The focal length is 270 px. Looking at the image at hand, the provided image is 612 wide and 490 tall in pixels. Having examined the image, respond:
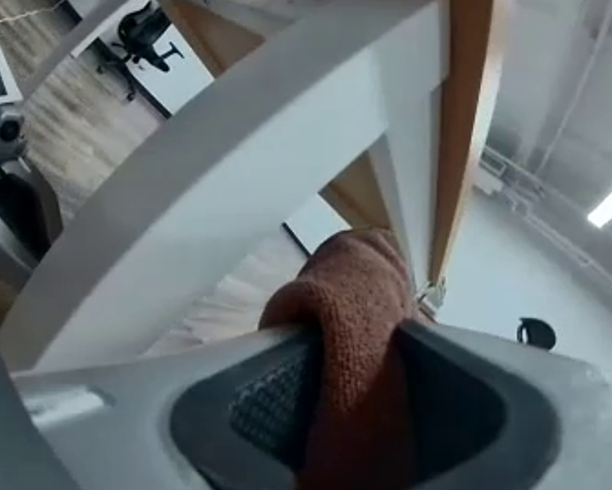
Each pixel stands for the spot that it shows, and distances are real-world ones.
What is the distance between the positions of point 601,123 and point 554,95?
2.142ft

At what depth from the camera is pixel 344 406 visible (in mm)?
89

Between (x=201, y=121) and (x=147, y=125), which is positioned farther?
(x=147, y=125)

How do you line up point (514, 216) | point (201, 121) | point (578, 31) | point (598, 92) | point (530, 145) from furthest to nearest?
1. point (514, 216)
2. point (530, 145)
3. point (598, 92)
4. point (578, 31)
5. point (201, 121)

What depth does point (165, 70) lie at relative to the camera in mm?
2185

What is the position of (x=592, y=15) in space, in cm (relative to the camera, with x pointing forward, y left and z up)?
(97.3, -234.9, 184.3)

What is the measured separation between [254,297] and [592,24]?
352.7 centimetres

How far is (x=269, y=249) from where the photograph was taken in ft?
9.944

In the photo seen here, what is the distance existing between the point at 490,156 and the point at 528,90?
3.599ft

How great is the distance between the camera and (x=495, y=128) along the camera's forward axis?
3097 mm

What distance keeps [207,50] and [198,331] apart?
1.051m

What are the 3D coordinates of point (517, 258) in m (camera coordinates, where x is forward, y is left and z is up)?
(3.258, -2.982, -0.332)

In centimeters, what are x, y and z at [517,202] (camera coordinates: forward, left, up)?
(314.2, -297.9, 49.7)

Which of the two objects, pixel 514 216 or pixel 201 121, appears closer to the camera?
pixel 201 121

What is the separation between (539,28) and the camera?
4.856ft

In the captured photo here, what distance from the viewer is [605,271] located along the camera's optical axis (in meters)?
2.328

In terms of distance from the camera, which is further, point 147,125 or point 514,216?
point 514,216

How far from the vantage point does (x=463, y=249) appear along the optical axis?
142.26 inches

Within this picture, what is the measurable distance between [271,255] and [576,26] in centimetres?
375.9

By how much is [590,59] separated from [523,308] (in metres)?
3.161

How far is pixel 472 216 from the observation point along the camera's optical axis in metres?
3.705

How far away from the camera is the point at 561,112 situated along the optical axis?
6.610ft

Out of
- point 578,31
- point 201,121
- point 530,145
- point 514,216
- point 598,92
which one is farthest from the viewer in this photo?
point 514,216
